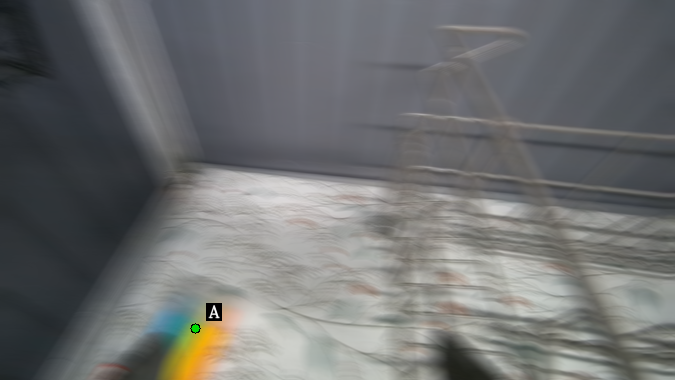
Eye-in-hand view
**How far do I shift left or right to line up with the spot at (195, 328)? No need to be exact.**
5 in to the left.

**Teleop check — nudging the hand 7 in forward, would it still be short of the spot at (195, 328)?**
No.

